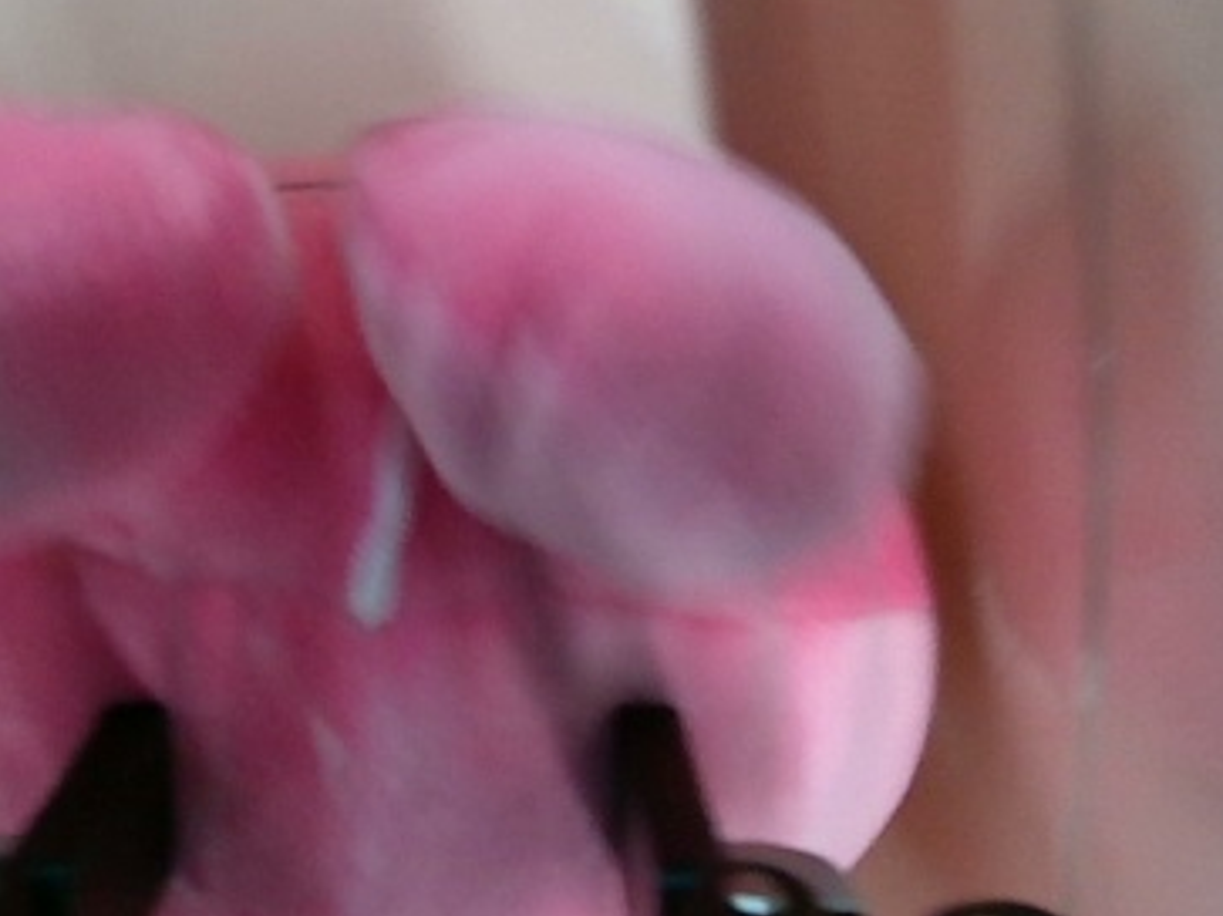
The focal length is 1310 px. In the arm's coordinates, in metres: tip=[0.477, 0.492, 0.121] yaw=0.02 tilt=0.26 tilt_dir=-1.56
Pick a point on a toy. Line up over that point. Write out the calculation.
Toy: pixel (577, 328)
Where the gripper would land: (400, 775)
Offset right in the image ≈ 0.020 m
Offset up in the image ≈ 0.065 m
Image right, in the arm's axes = (cos(yaw), sin(yaw)) = (cos(0.02), sin(0.02)) = (1.000, 0.020)
Image up, in the arm's axes = (-sin(yaw), cos(yaw)) = (-0.020, 1.000)
Move = offset right × image right + offset up × image up = 0.020 × (1.000, 0.020) + 0.065 × (-0.020, 1.000) = (0.019, 0.065) m
Target = tip + move = (0.477, 0.492) + (0.019, 0.065) = (0.496, 0.557) m
Length of the move = √(0.019² + 0.065²) = 0.068 m
Lined up to begin with (within 0.02 m)? 0.068 ≥ 0.02, so no
